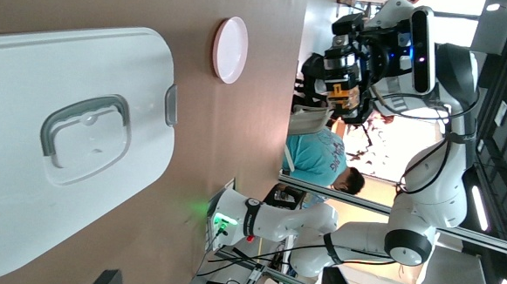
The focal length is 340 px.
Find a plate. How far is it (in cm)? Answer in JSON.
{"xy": [230, 40], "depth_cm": 92.4}
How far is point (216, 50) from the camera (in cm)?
86.9
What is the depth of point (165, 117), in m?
0.51
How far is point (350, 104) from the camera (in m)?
0.43
